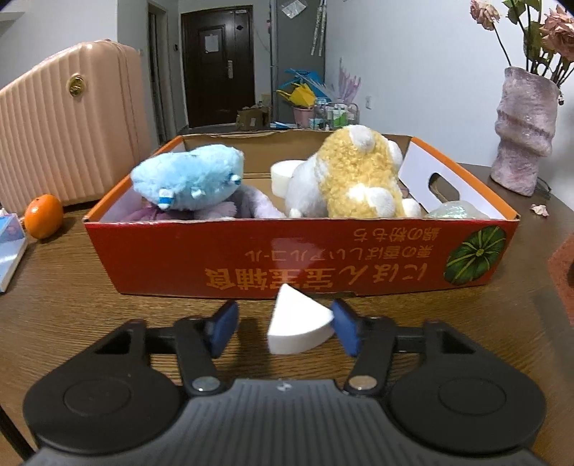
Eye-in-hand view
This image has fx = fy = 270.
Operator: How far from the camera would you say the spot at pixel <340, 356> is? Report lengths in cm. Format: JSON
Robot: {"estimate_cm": 15.1}
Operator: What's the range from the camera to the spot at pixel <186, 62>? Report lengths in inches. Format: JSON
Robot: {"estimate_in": 137.5}
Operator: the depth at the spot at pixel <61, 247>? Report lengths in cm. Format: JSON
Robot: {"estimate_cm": 24.0}
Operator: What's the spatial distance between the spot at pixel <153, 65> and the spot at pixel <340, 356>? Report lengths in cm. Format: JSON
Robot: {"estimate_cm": 377.2}
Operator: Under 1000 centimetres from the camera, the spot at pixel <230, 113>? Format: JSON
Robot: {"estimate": true}
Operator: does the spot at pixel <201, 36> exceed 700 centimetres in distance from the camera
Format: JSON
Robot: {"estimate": false}
